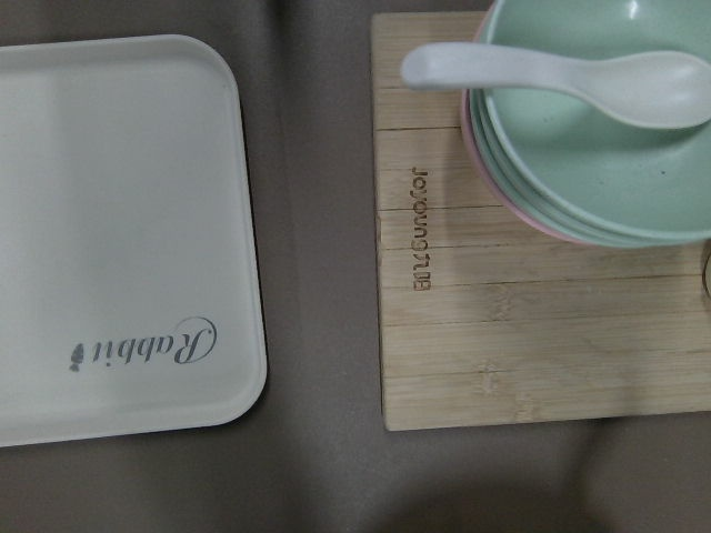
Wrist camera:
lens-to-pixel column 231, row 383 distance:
0.313 meters
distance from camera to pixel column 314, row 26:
0.298 meters
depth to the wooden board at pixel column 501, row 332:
0.303 meters
